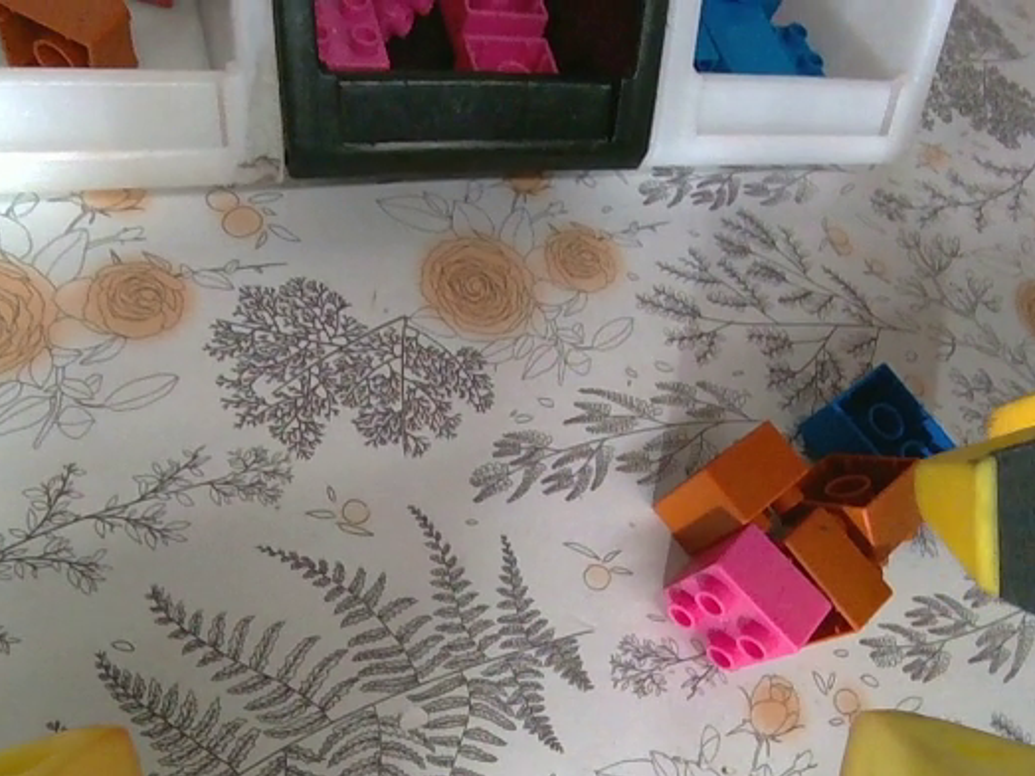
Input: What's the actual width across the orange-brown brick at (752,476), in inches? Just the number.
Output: 0.9
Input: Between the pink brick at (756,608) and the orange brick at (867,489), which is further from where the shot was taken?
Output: orange brick
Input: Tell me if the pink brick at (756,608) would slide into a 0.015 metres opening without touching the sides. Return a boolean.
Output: false
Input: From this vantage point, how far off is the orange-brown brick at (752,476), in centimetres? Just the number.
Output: 21.9
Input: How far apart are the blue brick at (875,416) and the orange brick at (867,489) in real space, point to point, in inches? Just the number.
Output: 1.4
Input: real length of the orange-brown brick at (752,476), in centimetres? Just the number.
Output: 4.4
